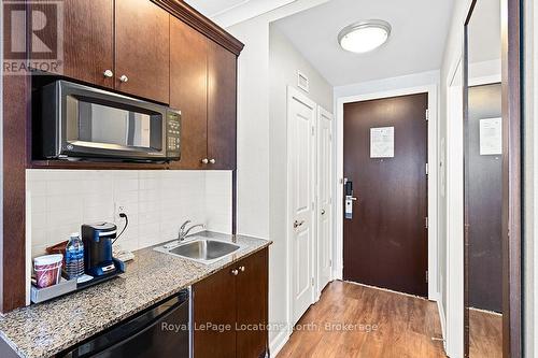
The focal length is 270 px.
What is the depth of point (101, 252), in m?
1.286
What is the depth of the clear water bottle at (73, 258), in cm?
120.6
